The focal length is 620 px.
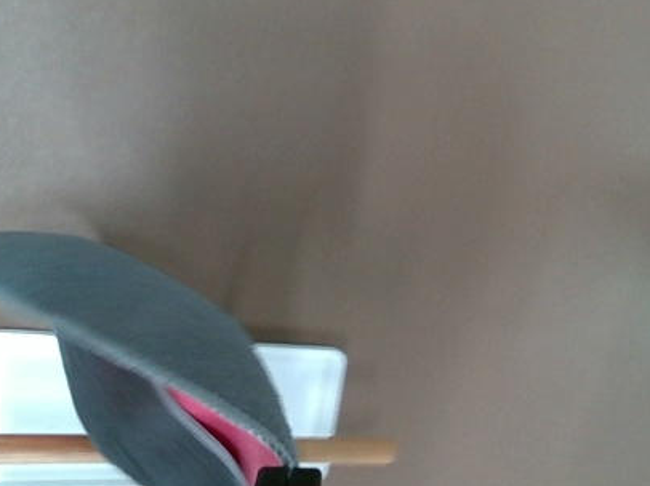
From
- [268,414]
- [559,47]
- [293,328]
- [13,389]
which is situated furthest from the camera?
[559,47]

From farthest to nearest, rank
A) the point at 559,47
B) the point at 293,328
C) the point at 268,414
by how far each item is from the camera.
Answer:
the point at 559,47 > the point at 293,328 > the point at 268,414

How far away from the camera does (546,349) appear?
0.516m

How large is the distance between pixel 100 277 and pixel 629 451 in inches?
21.33

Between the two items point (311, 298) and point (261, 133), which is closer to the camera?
point (261, 133)

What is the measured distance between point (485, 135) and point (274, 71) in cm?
16.5

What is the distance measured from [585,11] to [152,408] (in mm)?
424

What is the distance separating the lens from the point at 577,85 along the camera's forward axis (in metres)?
0.482

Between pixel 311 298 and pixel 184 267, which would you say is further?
pixel 311 298

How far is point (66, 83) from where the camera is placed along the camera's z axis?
14.57 inches

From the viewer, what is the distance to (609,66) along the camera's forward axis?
0.488 m

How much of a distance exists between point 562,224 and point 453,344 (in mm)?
132

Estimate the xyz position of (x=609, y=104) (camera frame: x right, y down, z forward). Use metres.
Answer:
(0.225, -0.110, 0.494)

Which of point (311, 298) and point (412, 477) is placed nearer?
point (311, 298)

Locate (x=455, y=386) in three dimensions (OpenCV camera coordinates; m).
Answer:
(0.105, 0.115, 0.494)

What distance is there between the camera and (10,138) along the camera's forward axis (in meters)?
0.365

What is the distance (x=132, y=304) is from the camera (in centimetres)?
19.9

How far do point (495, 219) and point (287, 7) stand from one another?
0.218m

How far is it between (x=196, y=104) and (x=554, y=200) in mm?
286

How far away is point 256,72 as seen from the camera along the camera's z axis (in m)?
0.404

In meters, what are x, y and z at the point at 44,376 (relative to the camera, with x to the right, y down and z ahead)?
(-0.178, 0.085, 0.389)

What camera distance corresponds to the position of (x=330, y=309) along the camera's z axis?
1.470ft

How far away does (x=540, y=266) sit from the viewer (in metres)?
0.499
